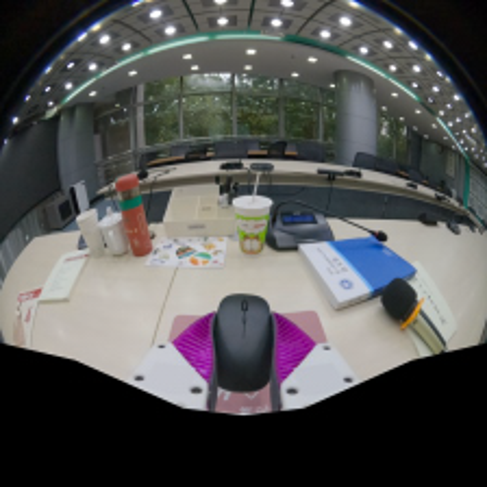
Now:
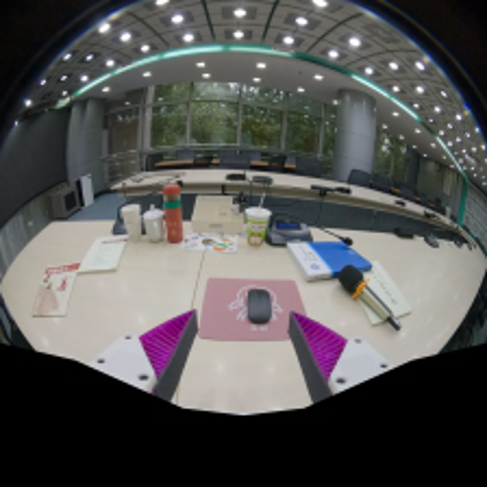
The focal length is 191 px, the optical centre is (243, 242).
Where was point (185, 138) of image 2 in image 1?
[179, 133]
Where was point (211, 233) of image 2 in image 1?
[191, 238]
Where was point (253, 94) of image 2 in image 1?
[247, 86]
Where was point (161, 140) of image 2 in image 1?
[158, 139]
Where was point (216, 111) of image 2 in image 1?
[211, 106]
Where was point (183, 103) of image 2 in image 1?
[175, 99]
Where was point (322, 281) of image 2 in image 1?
[357, 306]
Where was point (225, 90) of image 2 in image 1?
[216, 81]
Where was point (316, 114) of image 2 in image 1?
[313, 99]
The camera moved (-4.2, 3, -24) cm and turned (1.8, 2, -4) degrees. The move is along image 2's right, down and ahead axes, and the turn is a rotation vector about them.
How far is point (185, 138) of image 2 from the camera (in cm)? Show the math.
Same point in image 1: (179, 133)
Lens distortion: too large to triangulate
Estimated depth: about 452.2 cm
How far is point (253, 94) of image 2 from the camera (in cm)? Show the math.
Same point in image 1: (247, 86)
Lens distortion: too large to triangulate
Estimated depth: about 410.7 cm
